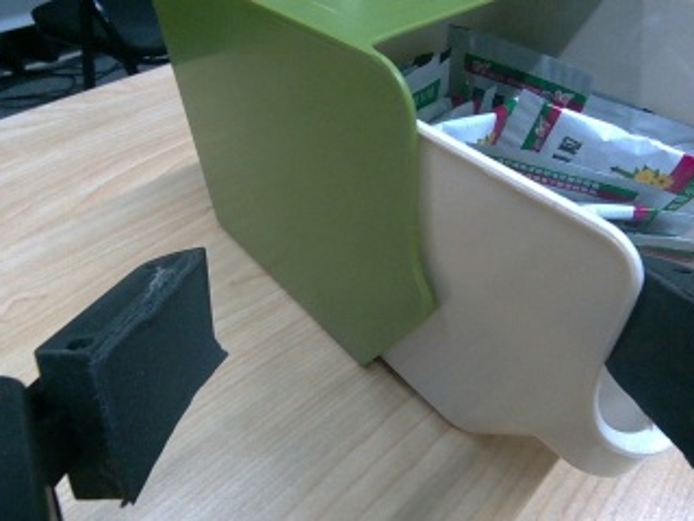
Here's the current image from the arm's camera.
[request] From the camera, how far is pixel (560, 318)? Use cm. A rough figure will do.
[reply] ~9 centimeters
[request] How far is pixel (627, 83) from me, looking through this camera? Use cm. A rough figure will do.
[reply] ~18 centimeters
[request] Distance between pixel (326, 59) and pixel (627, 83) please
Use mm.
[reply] ~135 millimeters
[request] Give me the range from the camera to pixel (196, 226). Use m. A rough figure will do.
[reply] ~0.25 meters
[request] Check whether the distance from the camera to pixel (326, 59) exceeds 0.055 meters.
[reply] yes
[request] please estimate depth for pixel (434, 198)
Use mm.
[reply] ~101 millimeters
